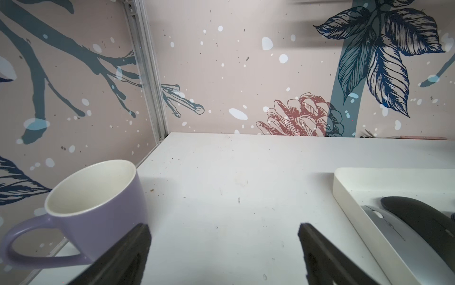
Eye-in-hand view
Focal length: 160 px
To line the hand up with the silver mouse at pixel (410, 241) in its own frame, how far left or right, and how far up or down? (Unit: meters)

0.215 m right and 0.095 m down.

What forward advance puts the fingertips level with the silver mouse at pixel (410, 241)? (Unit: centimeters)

5.2 cm.

